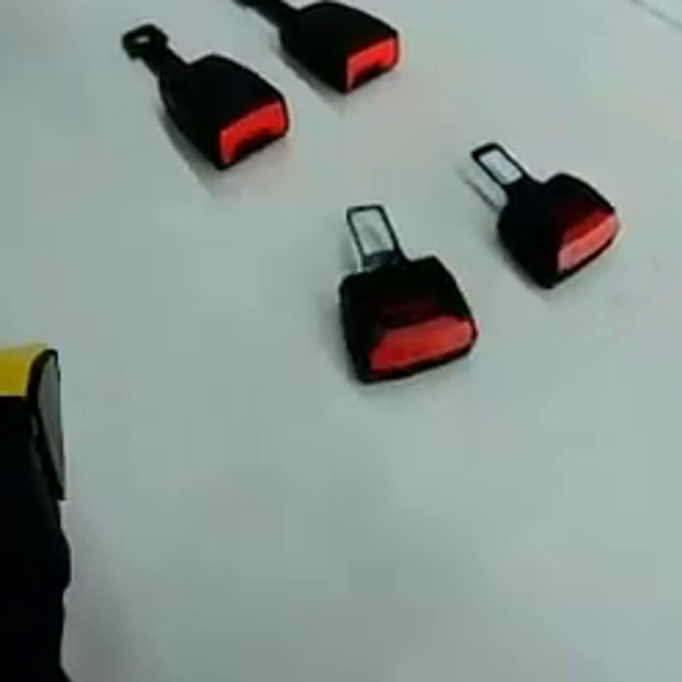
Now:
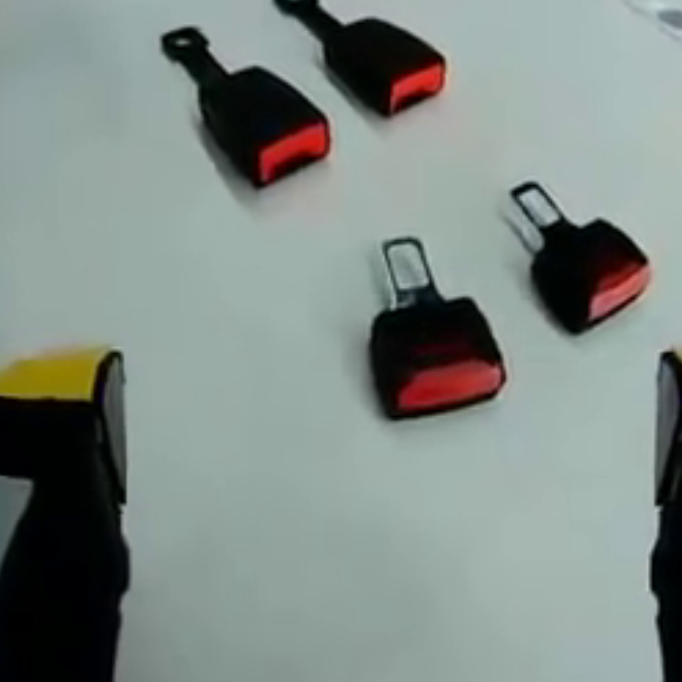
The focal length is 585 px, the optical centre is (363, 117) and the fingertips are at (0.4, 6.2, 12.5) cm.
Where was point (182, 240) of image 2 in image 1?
[149, 225]
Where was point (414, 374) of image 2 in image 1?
[385, 334]
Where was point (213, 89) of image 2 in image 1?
[173, 79]
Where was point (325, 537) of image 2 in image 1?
[307, 505]
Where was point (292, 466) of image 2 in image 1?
[269, 436]
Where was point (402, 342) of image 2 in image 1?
[371, 304]
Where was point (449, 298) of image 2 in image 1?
[414, 258]
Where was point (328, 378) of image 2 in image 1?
[300, 345]
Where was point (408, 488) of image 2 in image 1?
[385, 449]
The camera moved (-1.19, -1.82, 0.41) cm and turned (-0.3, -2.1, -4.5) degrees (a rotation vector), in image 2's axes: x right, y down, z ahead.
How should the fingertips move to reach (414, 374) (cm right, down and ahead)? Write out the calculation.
Match in image 1: (385, 334)
Lens distortion: too large to triangulate
Estimated depth ≈ 22.1 cm
Right of the camera ≈ 2.0 cm
Down from the camera ≈ 10.5 cm
From the fingertips = (right, down, depth) - fingertips = (2.0, 10.5, 22.1) - (0.4, 6.2, 12.5) = (1.6, 4.3, 9.6) cm
Would the fingertips close on that exact spot? no
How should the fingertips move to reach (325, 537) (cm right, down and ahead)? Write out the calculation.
Match in image 1: (307, 505)
Lens distortion: too large to triangulate
Estimated depth ≈ 18.8 cm
Right of the camera ≈ -1.5 cm
Down from the camera ≈ 16.7 cm
From the fingertips = (right, down, depth) - fingertips = (-1.5, 16.7, 18.8) - (0.4, 6.2, 12.5) = (-1.9, 10.5, 6.3) cm
Would the fingertips close on that exact spot? no
